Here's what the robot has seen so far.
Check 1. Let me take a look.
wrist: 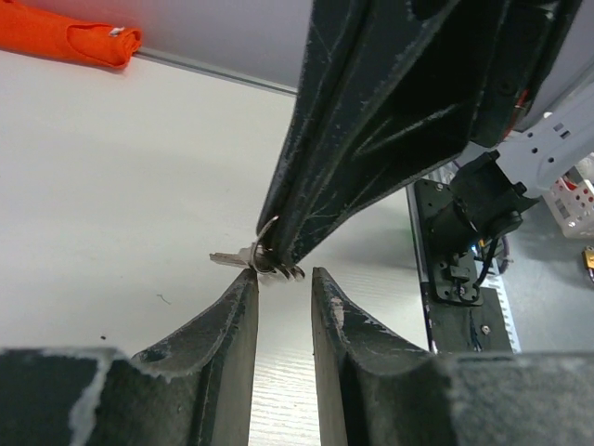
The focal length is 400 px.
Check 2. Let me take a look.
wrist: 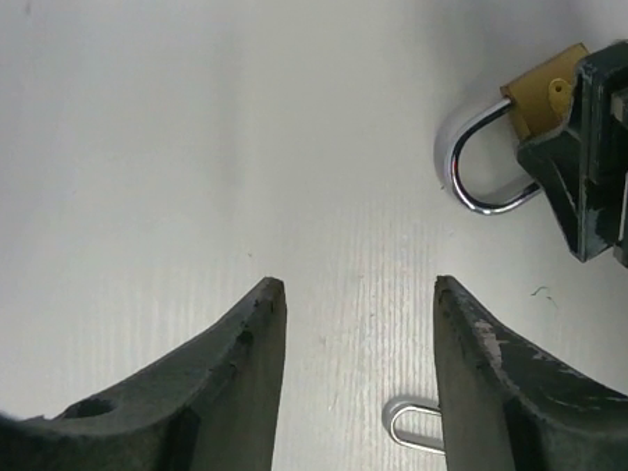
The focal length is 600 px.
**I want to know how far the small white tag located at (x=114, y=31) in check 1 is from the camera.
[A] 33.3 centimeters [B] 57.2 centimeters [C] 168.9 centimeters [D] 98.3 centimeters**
B

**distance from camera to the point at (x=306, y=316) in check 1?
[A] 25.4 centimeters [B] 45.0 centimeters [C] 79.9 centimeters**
B

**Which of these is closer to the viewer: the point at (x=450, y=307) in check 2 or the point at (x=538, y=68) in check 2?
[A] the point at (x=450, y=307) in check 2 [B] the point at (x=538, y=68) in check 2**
A

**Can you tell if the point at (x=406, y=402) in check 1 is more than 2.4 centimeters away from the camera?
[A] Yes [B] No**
A

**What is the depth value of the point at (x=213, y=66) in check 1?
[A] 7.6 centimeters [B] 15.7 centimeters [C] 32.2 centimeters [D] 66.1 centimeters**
D

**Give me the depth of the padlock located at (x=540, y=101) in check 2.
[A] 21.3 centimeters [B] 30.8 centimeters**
B

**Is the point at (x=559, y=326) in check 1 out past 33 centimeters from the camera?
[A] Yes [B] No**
A

